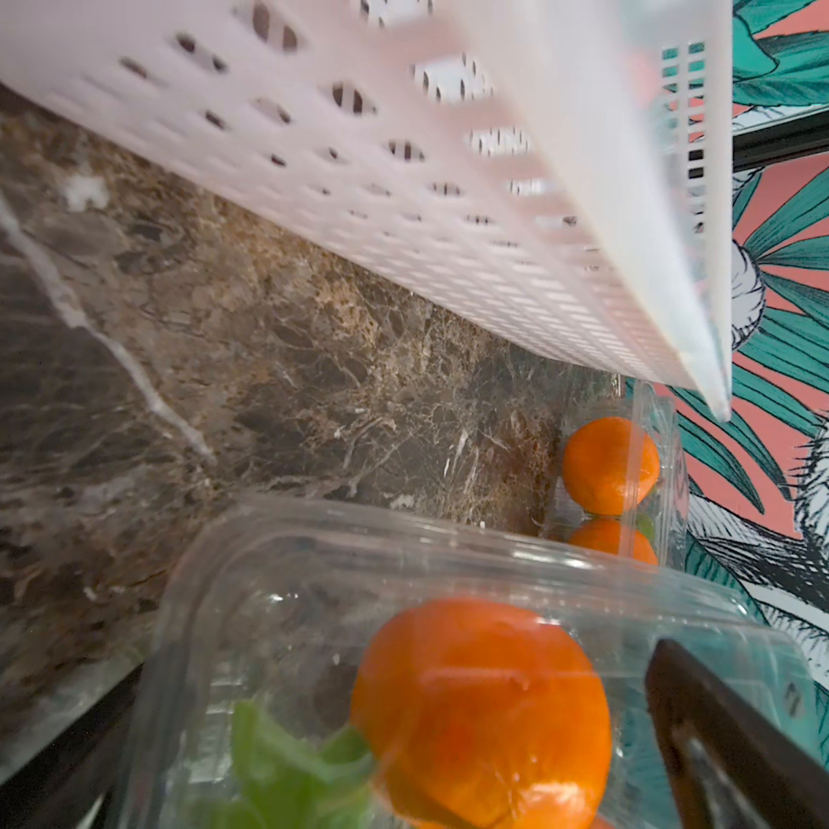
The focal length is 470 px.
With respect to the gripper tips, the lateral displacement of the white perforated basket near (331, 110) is 0.012 meters to the left.
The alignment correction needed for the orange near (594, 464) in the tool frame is 0.121 meters to the right and 0.087 meters down.
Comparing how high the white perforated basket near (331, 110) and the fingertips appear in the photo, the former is higher.
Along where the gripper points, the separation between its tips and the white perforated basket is 0.013 meters.
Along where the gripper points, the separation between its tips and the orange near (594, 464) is 0.197 meters.
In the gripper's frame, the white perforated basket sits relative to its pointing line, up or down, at 0.093 meters up.
